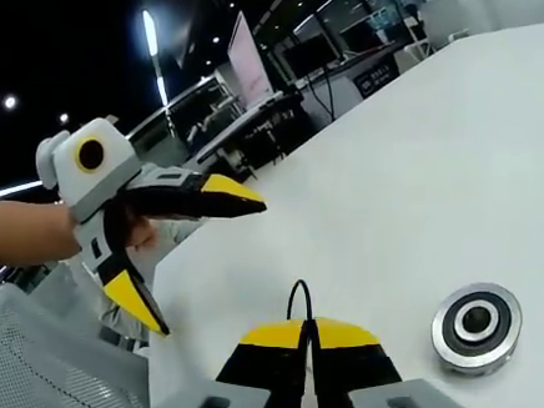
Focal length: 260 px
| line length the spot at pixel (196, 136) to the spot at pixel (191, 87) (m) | 1.686 |
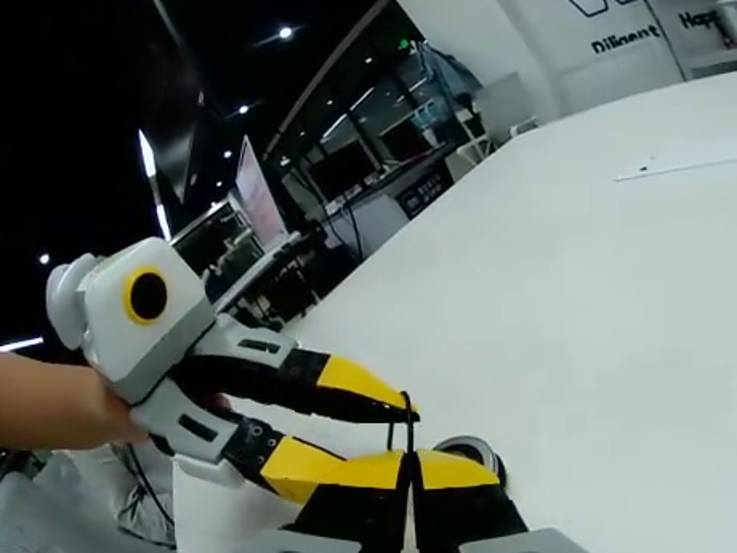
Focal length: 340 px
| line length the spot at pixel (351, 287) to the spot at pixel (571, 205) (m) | 0.353 |
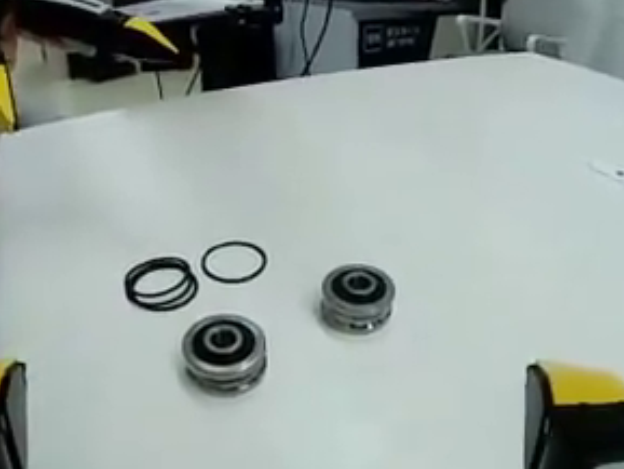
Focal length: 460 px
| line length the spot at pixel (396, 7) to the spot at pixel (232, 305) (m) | 2.128 |
